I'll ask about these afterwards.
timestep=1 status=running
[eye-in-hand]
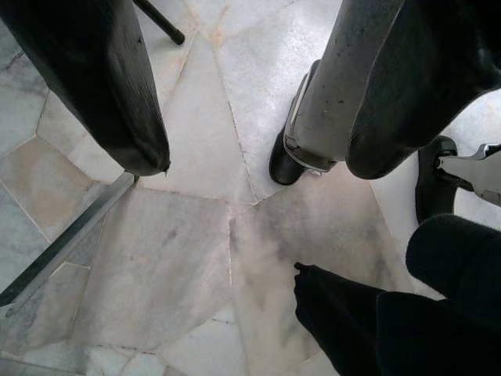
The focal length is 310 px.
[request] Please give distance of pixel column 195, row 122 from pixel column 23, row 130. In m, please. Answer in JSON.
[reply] {"result_m": 0.352}
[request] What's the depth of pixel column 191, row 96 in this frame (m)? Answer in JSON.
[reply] {"result_m": 0.610}
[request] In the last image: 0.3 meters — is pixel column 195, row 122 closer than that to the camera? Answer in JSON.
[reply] {"result": false}
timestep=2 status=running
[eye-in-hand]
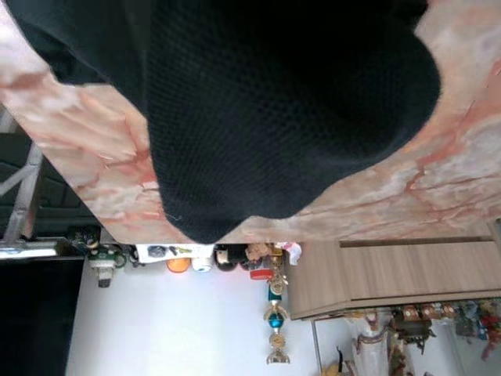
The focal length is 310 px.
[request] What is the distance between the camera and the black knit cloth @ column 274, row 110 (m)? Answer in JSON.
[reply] {"result_m": 0.069}
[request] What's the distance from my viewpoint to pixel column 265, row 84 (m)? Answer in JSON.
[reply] {"result_m": 0.067}
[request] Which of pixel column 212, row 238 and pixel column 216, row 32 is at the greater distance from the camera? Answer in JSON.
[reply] {"result": "pixel column 212, row 238"}
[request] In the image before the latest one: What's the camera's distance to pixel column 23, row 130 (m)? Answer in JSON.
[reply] {"result_m": 0.624}
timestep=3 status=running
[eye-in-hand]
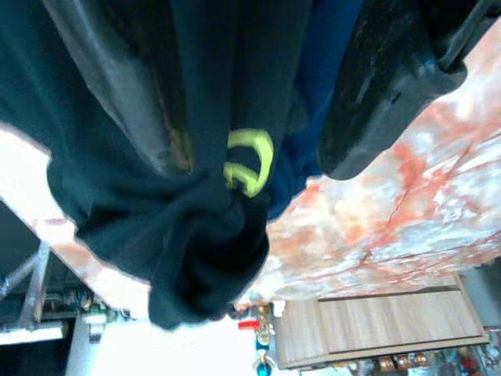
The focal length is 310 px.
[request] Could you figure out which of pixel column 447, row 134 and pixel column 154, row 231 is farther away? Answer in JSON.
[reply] {"result": "pixel column 447, row 134"}
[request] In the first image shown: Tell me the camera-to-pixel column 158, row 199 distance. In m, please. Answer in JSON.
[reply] {"result_m": 0.611}
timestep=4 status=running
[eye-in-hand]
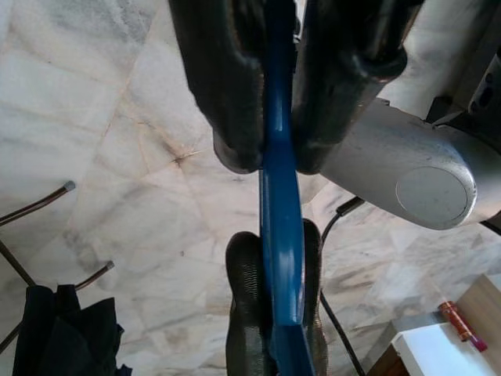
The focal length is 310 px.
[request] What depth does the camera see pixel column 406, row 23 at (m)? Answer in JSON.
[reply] {"result_m": 0.061}
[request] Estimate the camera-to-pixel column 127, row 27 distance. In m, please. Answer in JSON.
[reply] {"result_m": 0.676}
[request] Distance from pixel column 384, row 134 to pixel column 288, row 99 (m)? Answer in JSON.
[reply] {"result_m": 0.240}
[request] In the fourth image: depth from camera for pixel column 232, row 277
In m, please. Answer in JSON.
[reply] {"result_m": 0.101}
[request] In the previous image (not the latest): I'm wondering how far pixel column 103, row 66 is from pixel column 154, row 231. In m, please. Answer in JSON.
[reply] {"result_m": 0.127}
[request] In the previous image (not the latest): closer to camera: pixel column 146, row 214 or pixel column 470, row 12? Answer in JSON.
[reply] {"result": "pixel column 470, row 12"}
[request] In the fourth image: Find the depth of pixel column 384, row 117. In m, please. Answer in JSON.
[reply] {"result_m": 0.294}
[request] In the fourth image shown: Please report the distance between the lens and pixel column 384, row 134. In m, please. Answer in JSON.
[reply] {"result_m": 0.285}
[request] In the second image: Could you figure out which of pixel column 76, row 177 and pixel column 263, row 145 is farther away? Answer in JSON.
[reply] {"result": "pixel column 76, row 177"}
